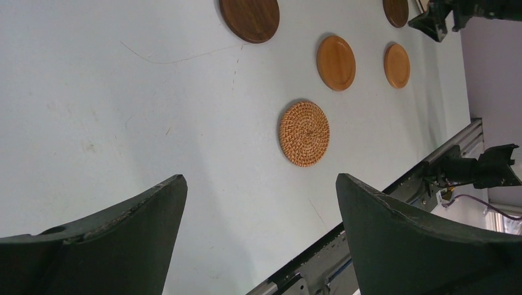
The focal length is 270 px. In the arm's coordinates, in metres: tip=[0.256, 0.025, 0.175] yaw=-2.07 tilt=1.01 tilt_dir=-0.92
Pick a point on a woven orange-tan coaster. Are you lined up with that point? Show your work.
Woven orange-tan coaster: at (303, 126)
Going straight down, the gripper lands at: (177, 167)
Offset right in the picture ≈ 0.186 m
Offset up in the picture ≈ 0.054 m
Picture right, in the arm's axes = (cos(yaw), sin(yaw)) = (cos(-2.07), sin(-2.07)) = (-0.479, -0.878)
Picture up, in the arm's axes = (-sin(yaw), cos(yaw)) = (0.878, -0.479)
Move = offset right * picture right + offset up * picture up = 0.186 * (-0.479, -0.878) + 0.054 * (0.878, -0.479) = (-0.042, -0.189) m
Goal = tip + move = (0.256, 0.025) + (-0.042, -0.189) = (0.214, -0.164) m
Distance to move = sqrt((-0.042)^2 + (-0.189)^2) = 0.194 m
Lined up (within 0.02 m)? 0.194 >= 0.02, so no
